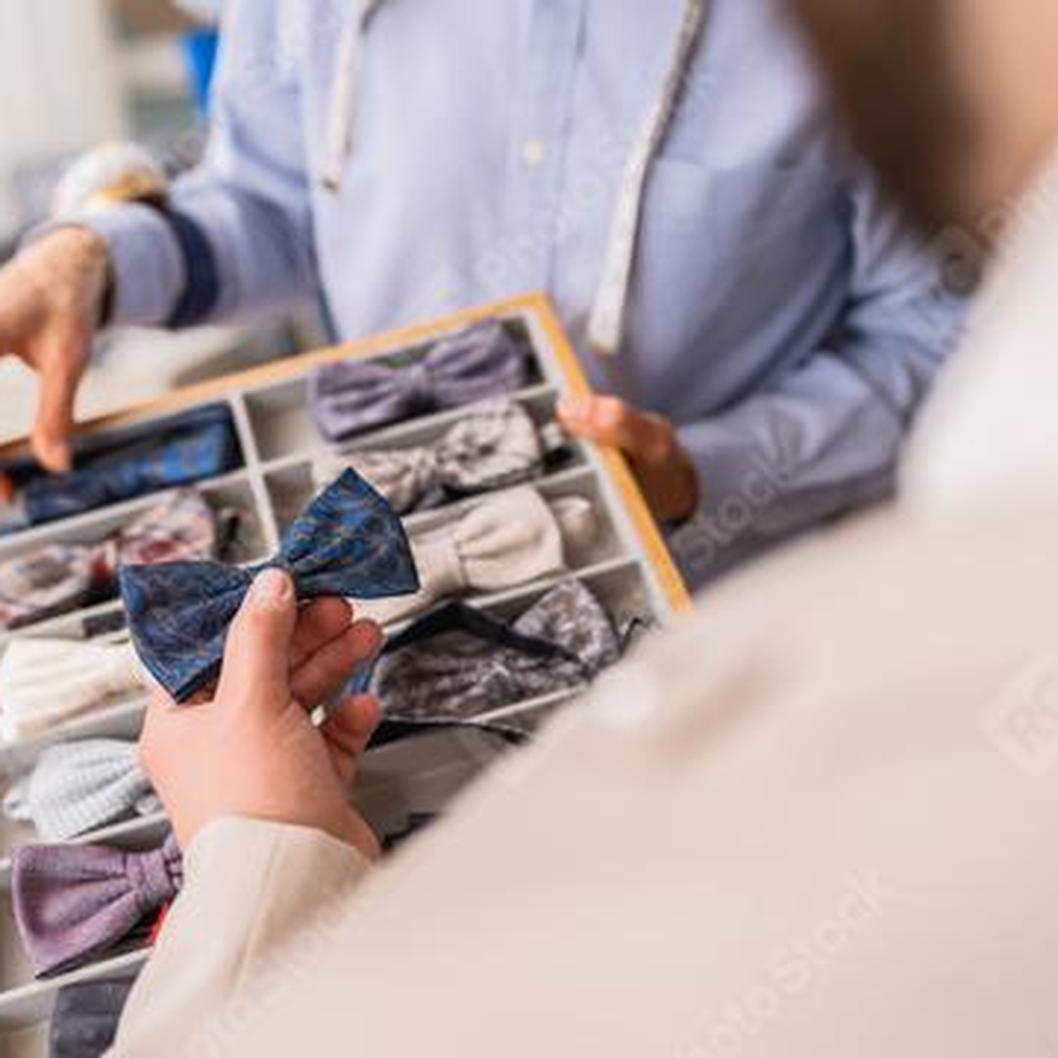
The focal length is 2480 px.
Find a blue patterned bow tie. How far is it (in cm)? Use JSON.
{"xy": [218, 589], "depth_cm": 98.1}
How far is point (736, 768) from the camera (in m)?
0.727
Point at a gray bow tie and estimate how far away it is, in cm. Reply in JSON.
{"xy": [454, 459], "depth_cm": 112.2}
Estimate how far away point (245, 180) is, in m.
1.338
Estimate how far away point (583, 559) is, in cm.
109.3
